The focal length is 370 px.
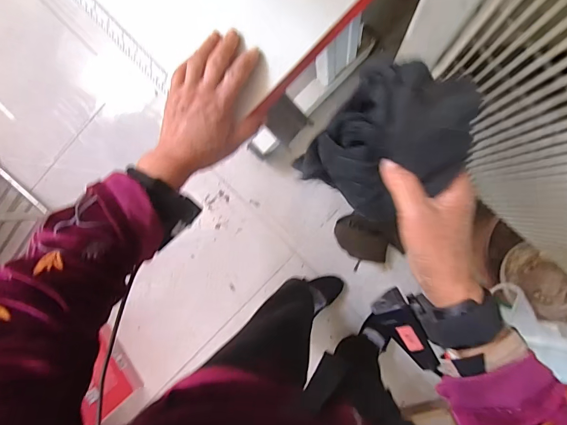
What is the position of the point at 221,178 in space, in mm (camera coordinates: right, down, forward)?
(-201, -111, 1195)

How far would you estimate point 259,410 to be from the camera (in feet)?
0.91

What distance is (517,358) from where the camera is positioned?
271 millimetres

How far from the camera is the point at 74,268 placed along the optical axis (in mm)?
297

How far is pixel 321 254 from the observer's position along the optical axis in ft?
3.77

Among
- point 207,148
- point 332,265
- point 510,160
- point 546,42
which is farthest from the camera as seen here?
point 332,265

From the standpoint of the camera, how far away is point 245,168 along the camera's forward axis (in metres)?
1.19

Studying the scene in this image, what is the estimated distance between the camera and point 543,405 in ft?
0.87

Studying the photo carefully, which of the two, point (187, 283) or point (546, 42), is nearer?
point (546, 42)

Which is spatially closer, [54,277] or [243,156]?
[54,277]

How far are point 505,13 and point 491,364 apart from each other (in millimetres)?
262

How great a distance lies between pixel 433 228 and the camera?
0.900 feet

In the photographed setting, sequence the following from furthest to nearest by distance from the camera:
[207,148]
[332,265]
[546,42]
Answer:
[332,265] → [207,148] → [546,42]

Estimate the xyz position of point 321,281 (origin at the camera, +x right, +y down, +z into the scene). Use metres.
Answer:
(0.118, 0.214, 1.153)

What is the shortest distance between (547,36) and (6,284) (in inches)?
17.38

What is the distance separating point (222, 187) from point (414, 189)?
0.96 m

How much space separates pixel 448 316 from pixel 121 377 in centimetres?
117.9

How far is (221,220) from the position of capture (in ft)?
3.92

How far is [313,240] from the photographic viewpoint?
3.789 ft

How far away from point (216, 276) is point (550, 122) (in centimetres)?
102.4

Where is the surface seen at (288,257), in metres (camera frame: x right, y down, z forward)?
(0.016, 0.141, 1.173)

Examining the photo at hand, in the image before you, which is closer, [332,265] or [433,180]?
[433,180]

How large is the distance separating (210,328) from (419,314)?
0.99 metres
